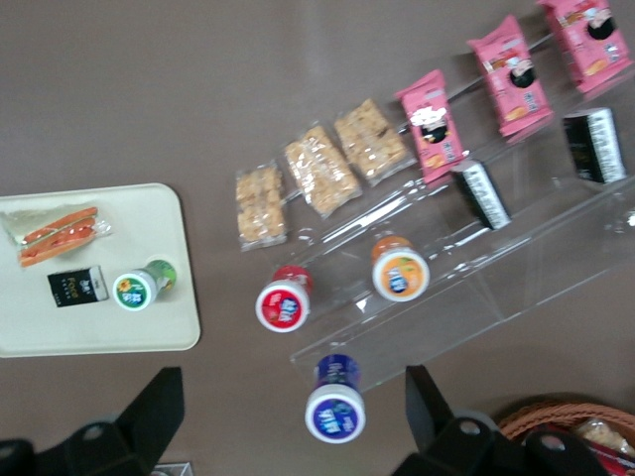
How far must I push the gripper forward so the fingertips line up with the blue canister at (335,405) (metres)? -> 0.19 m
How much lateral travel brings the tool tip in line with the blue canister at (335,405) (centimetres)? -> right: 2 cm
